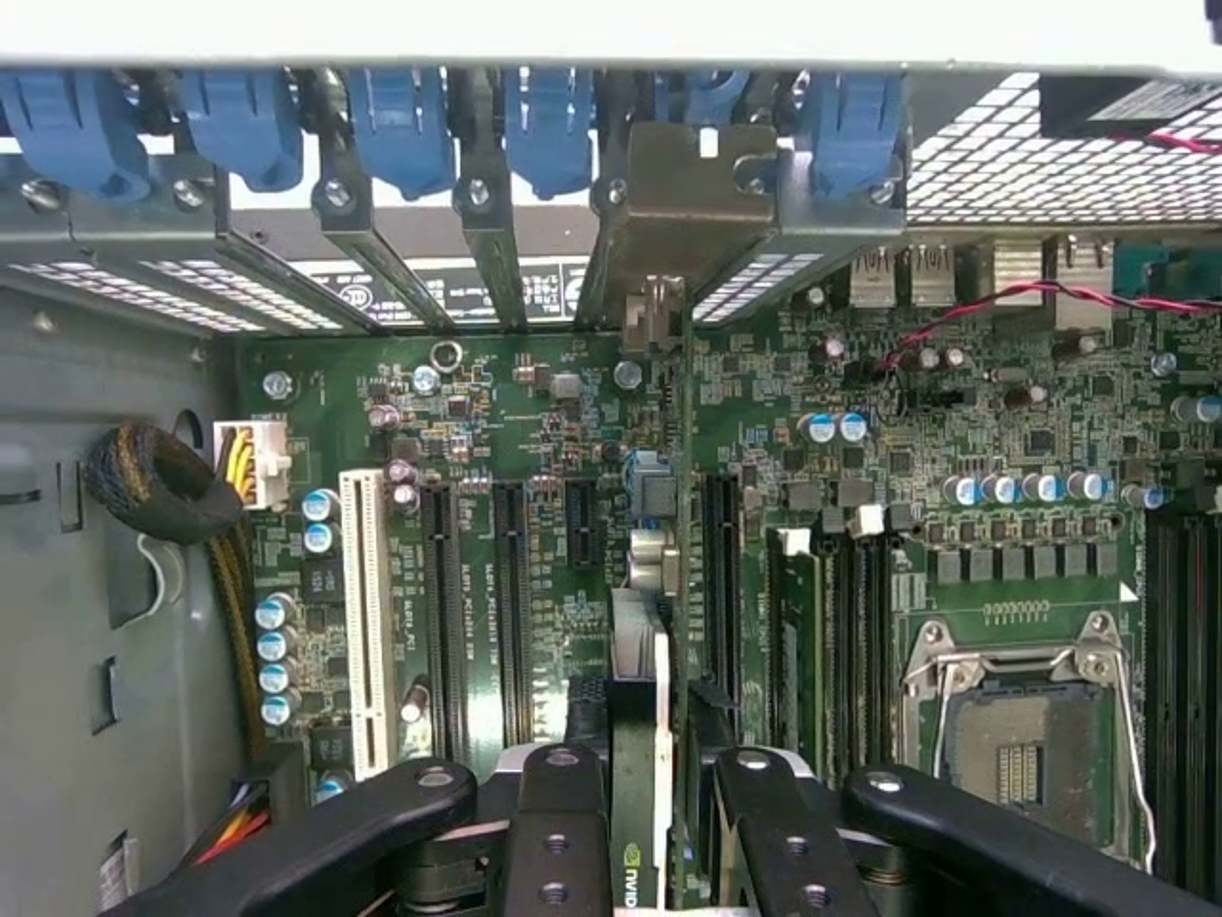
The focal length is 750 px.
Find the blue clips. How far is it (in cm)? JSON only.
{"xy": [403, 125], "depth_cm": 9.5}
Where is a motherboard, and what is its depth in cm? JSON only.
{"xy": [917, 497], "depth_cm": 23.0}
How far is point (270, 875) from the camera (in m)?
0.08
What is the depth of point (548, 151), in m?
0.10
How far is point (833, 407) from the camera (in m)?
0.23
